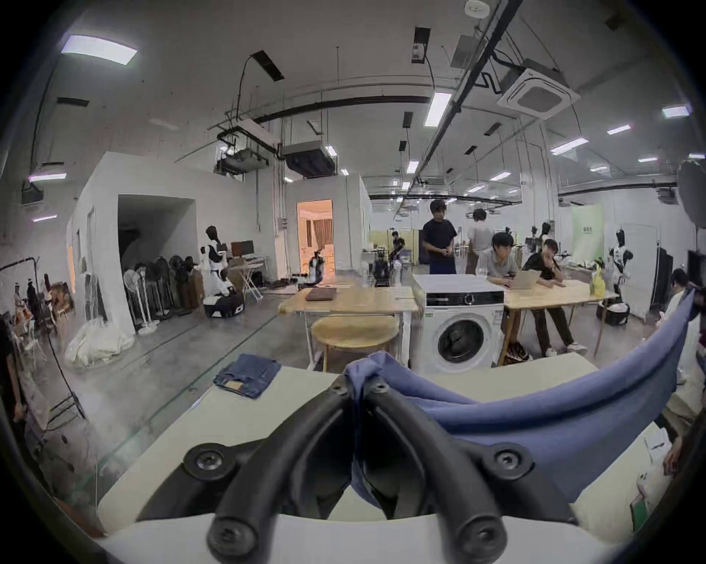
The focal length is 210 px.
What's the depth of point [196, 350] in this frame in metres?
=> 2.08 metres.
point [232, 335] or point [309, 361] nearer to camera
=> Point [309, 361].
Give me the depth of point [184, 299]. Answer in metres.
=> 3.48 metres.
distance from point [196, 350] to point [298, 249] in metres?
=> 4.57 metres.
